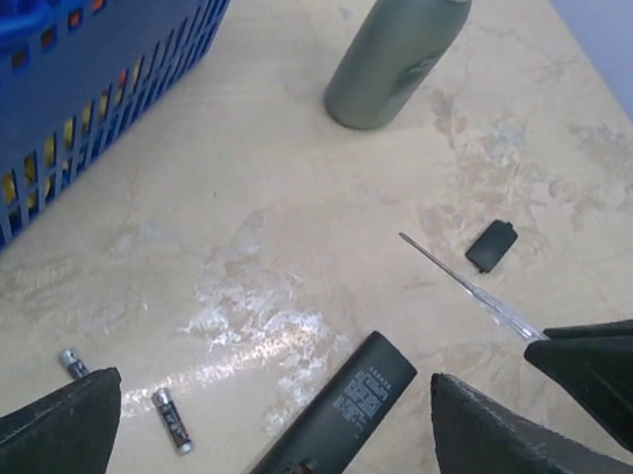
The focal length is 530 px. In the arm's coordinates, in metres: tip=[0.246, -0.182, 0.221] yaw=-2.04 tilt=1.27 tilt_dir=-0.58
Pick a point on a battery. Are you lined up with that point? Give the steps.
Battery: at (162, 399)
Where the gripper would land if lowered vertically: (177, 463)
Error right in the picture ≈ -0.013 m
Error up in the picture ≈ 0.038 m
Picture right, in the arm's axes = (cos(yaw), sin(yaw)) = (cos(-2.04), sin(-2.04)) = (-0.452, -0.892)
Picture up, in the arm's axes = (-sin(yaw), cos(yaw)) = (0.892, -0.452)
Move = error right × picture right + error up × picture up = -0.013 × (-0.452, -0.892) + 0.038 × (0.892, -0.452) = (0.040, -0.006) m
New position = tip + move = (0.246, -0.182) + (0.040, -0.006) = (0.286, -0.188) m
Distance to move = √(0.040² + (-0.006)²) = 0.040 m
Lined up (within 0.02 m)? 0.040 ≥ 0.02, so no
